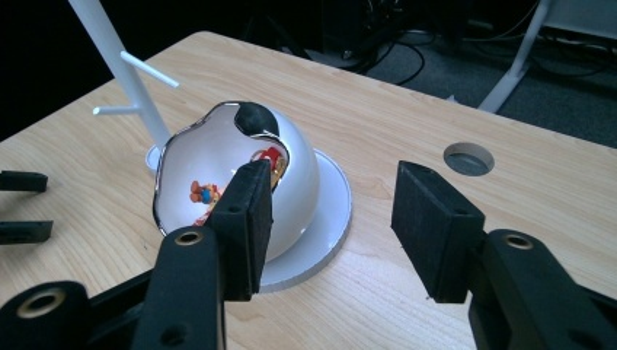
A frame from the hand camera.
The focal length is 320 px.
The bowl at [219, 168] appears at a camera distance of 29.6 centimeters.
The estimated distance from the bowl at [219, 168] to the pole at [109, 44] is 13.9 centimeters.
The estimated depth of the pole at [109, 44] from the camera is 26.8 centimeters.
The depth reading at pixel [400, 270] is 26.1 centimeters.
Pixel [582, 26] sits 116.7 centimeters from the camera.
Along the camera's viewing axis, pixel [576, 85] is 133.7 centimeters out.
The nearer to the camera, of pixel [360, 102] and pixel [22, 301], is pixel [22, 301].
